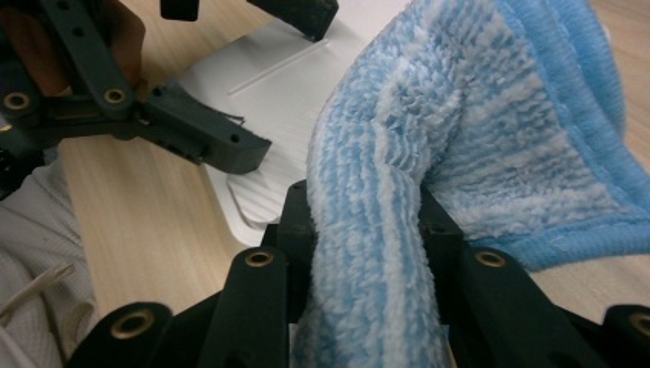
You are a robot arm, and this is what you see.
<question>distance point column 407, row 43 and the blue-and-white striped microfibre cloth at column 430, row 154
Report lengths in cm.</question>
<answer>About 3 centimetres apart.</answer>
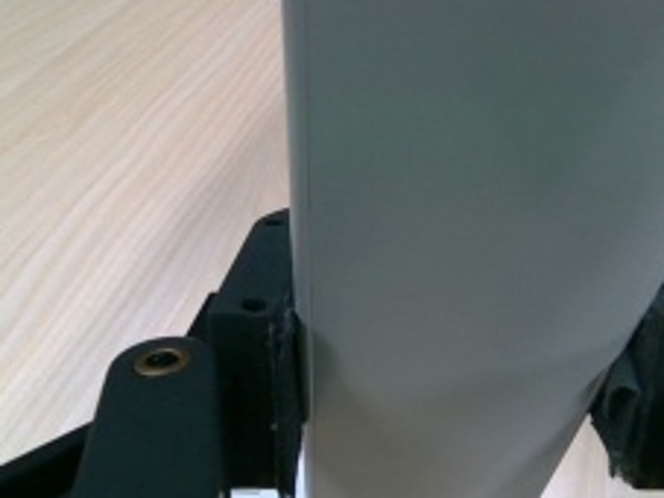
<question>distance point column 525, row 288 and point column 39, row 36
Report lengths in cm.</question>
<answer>About 54 centimetres apart.</answer>
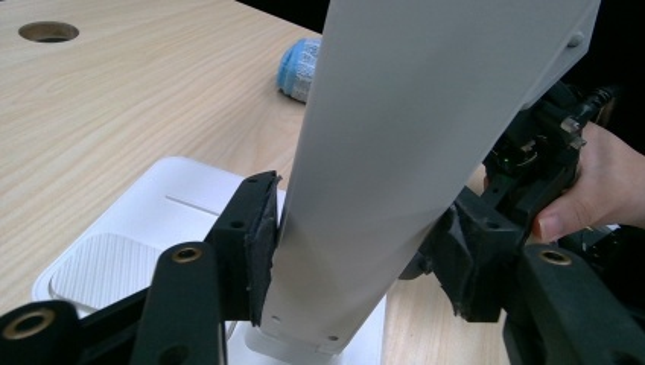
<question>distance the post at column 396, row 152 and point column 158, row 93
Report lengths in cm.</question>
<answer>About 29 centimetres apart.</answer>
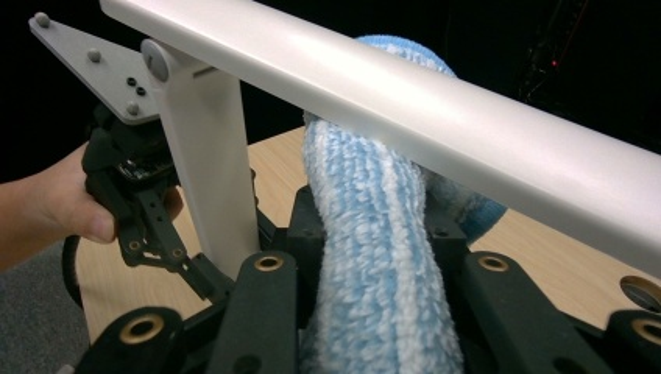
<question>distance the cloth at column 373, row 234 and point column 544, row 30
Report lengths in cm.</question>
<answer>About 208 centimetres apart.</answer>
